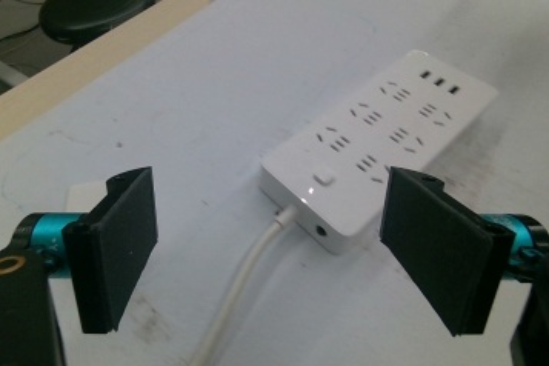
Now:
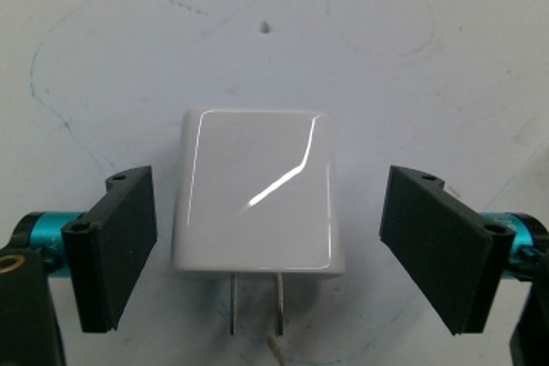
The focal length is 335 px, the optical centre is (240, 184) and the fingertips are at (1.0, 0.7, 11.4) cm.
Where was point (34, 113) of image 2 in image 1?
[4, 205]
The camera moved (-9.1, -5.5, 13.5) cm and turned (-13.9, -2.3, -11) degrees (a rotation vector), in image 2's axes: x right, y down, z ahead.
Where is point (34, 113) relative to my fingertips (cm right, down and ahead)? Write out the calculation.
In image 1: (4, 205)
Lens distortion: small
With the camera's turn undone = (4, 205) rotated by (13.9, 2.3, 11) degrees = (25, 79)
Shift in y = 79 - 113 = -34 px
Pixels from centre = 79 - 184 = -105 px
Depth = (focal length * move down - pixels from centre * move ahead) / shift = (335 * (-5.5) - (-105) * 13.5) / (-34) = (-1842.5 - (-1417.5)) / (-34) = -425 / (-34) = 12.5 cm
Right of the camera = (x - centre x) * depth / focal length = (34 - 240) * 12.5 / 335 = -7.7 cm
Down from the camera = (y - centre y) * depth / focal length = (113 - 184) * 12.5 / 335 = -2.6 cm
Offset = (right, down, depth) - fingertips = (-7.7, -2.6, 12.5) - (1.0, 0.7, 11.4) = (-8.7, -3.3, 1.1) cm
Would the fingertips close on that exact spot? no
